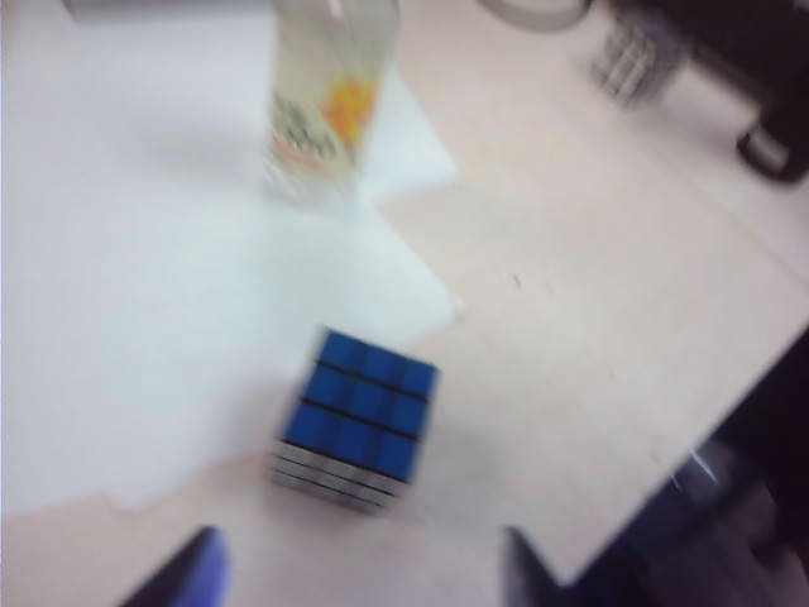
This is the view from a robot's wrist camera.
[request] How far away is the cube from the hand's fingertips? Give it in inches.
[reply] 5.6
